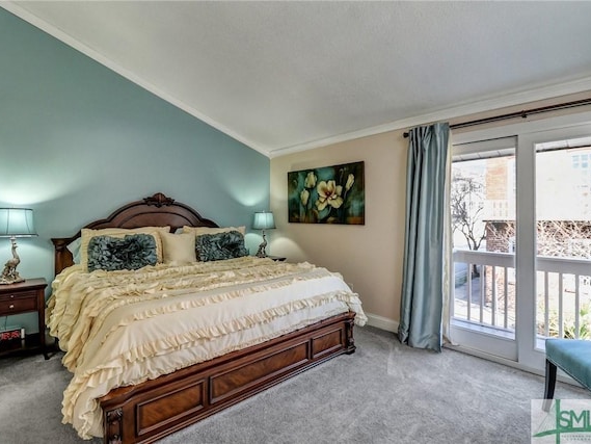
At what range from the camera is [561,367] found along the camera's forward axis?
1893mm

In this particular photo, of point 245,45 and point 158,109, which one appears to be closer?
point 245,45

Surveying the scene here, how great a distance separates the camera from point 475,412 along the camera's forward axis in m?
2.09

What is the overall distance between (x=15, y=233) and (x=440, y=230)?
3978mm

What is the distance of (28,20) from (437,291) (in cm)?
499

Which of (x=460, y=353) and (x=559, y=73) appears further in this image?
(x=460, y=353)

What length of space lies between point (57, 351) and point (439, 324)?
147 inches

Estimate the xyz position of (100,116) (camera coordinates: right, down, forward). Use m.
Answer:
(-2.27, -1.22, 3.74)

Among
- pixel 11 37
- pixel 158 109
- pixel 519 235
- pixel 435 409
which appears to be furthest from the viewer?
pixel 158 109

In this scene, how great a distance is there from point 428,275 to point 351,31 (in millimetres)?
2348

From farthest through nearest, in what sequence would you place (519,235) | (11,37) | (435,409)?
(11,37)
(519,235)
(435,409)

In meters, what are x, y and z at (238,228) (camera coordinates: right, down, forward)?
(-0.81, 0.09, 4.55)

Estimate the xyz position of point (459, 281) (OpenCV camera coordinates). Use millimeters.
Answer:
(1760, 634, 3313)

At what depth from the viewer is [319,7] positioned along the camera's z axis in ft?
7.73

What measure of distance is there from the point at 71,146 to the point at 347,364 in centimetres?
369

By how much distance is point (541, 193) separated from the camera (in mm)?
2681

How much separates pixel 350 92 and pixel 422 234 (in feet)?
5.37

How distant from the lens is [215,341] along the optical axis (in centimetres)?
214

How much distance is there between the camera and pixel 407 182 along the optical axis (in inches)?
132

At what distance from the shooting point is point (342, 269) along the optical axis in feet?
13.8

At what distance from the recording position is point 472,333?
306 centimetres

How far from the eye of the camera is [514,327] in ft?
9.50

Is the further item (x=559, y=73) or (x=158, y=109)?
(x=158, y=109)
